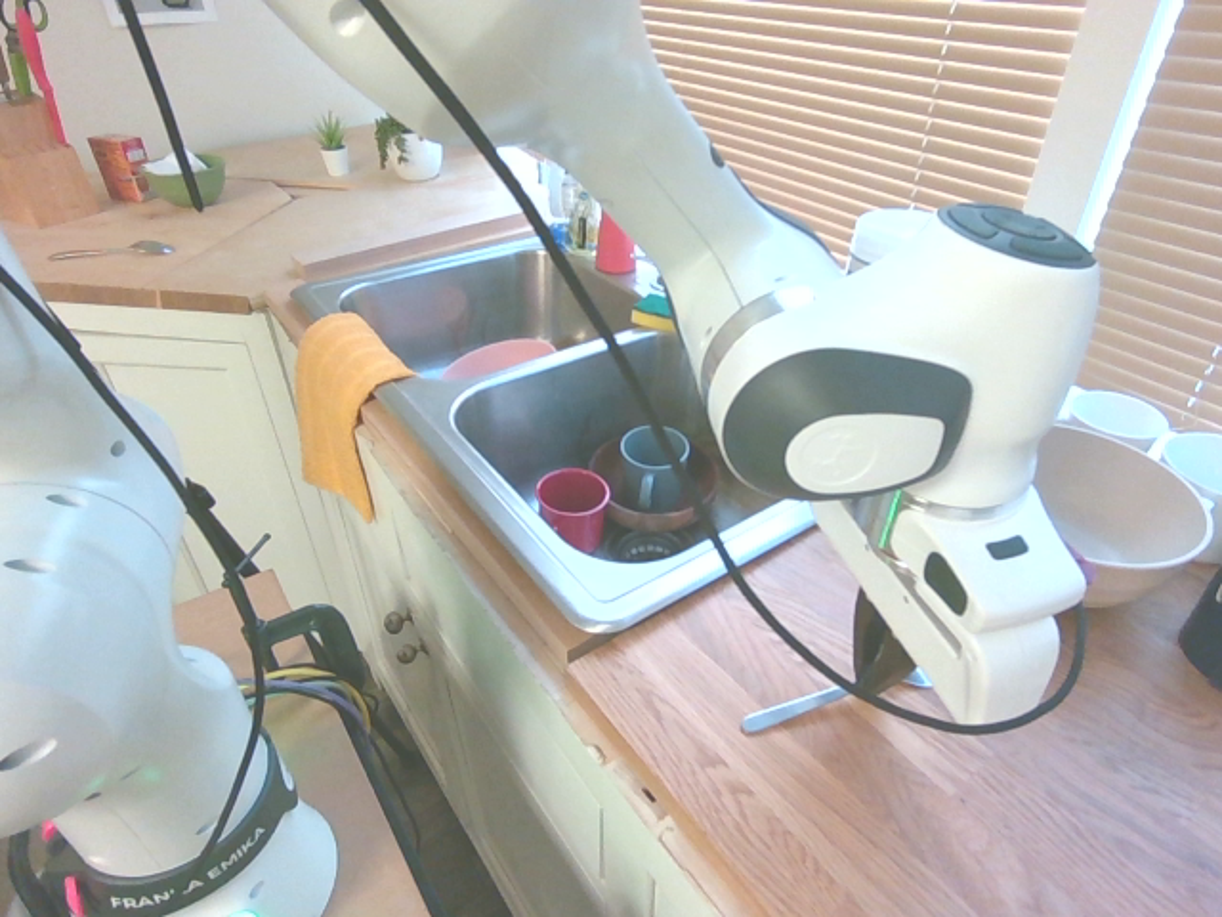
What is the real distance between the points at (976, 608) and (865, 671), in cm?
19.4
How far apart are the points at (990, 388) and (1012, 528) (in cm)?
9.2
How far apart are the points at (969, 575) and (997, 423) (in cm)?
7.8
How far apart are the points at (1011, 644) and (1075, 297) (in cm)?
17.1
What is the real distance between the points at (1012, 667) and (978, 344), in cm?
16.8
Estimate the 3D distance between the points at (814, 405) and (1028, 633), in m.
0.176
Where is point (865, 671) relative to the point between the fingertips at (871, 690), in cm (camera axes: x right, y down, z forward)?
-0.7, -1.7, -1.0
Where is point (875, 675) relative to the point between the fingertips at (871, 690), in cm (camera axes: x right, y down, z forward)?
-0.9, -2.0, -3.2
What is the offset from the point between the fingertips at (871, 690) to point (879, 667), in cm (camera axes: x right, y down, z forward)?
-0.9, -2.8, -4.0
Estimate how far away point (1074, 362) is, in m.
0.331
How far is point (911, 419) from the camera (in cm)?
31.9
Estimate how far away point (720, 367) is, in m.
0.350
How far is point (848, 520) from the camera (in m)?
0.496
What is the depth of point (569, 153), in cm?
34.2
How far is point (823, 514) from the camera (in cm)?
52.9
